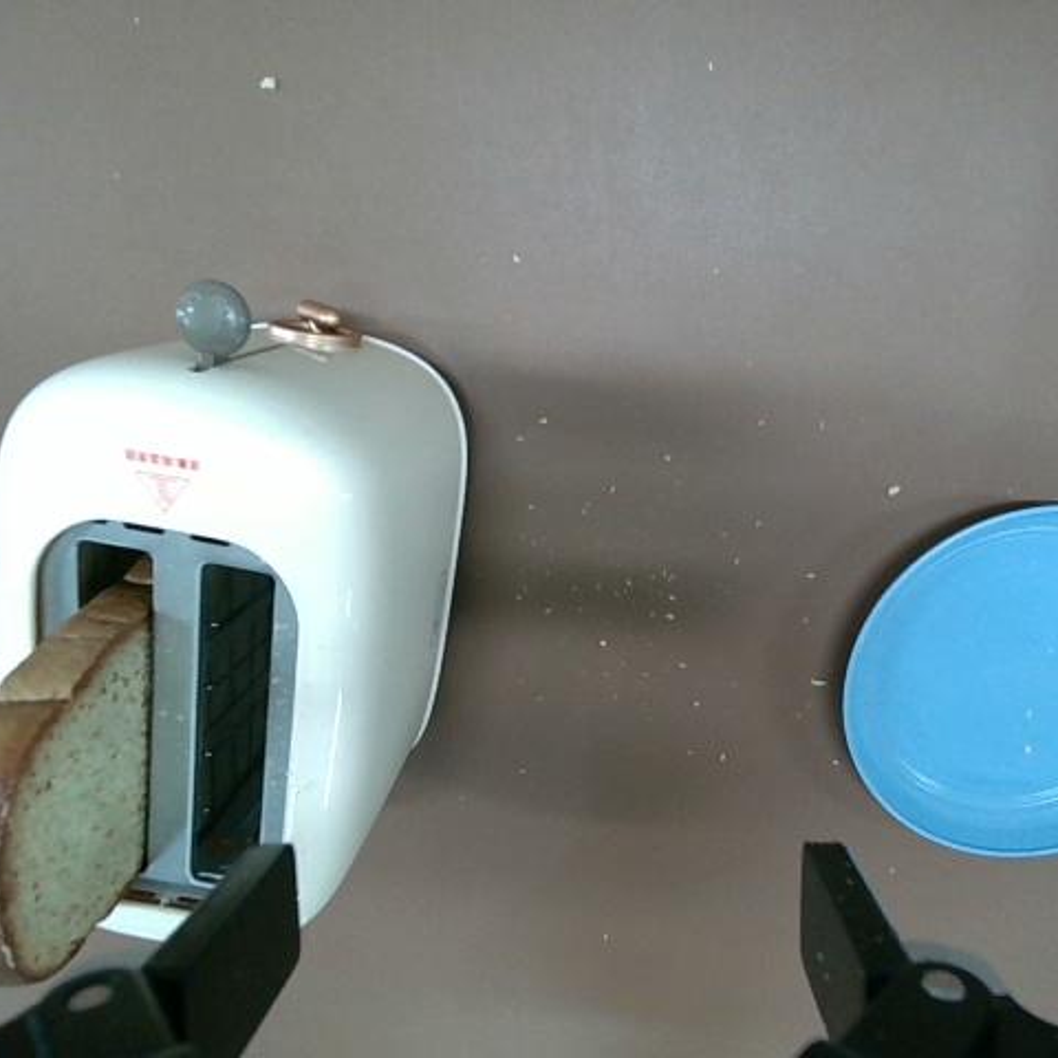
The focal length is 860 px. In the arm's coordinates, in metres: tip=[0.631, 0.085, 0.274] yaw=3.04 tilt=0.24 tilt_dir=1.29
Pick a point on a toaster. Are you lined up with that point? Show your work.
Toaster: at (311, 530)
Going straight down, the gripper lands at: (609, 484)
Gap right in the picture: about -0.088 m
Gap up in the picture: about 0.029 m (as if seen from straight overhead; perspective puts the point's pixel below the landing spot)
Picture right, in the arm's axes = (cos(yaw), sin(yaw)) = (cos(3.04), sin(3.04)) = (-0.995, 0.101)
Picture up, in the arm's axes = (-sin(yaw), cos(yaw)) = (-0.101, -0.995)
Move = gap right * picture right + gap up * picture up = -0.088 * (-0.995, 0.101) + 0.029 * (-0.101, -0.995) = (0.085, -0.038) m
New position = tip + move = (0.631, 0.085) + (0.085, -0.038) = (0.716, 0.047) m
Length of the move = sqrt(0.085^2 + (-0.038)^2) = 0.093 m
Lined up (within 0.02 m)? 0.093 >= 0.02, so no
